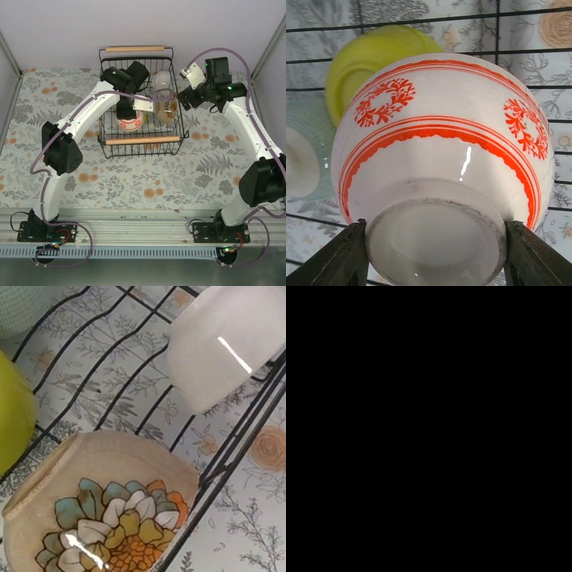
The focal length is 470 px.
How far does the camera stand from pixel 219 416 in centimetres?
38.5

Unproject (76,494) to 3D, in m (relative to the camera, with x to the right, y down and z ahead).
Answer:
(-0.030, 0.030, 0.220)

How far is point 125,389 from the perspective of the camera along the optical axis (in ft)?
1.27

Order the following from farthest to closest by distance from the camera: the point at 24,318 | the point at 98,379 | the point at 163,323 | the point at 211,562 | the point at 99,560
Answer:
the point at 163,323, the point at 98,379, the point at 24,318, the point at 211,562, the point at 99,560

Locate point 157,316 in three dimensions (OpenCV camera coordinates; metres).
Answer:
(0.014, -0.096, 0.418)

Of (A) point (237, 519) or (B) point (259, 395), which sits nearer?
(A) point (237, 519)

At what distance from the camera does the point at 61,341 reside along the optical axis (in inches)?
15.69

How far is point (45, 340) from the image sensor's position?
0.40 m

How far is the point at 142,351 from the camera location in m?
0.40

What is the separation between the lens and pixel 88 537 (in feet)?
0.70

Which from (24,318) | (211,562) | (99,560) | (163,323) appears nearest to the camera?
(99,560)

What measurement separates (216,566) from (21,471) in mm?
157

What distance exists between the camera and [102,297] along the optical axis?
0.42 metres

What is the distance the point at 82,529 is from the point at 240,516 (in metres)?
0.17

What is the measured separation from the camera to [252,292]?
288mm

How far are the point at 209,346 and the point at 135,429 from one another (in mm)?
110

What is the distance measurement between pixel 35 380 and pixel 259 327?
0.18m

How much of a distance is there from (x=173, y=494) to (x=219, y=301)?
0.414 ft

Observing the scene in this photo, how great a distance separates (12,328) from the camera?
361 millimetres

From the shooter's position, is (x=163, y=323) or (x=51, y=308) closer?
(x=51, y=308)

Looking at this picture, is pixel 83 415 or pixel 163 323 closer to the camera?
pixel 83 415

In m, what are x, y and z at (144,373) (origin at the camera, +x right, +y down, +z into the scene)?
(0.003, -0.044, 0.394)

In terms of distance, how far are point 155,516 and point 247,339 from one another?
0.12 metres
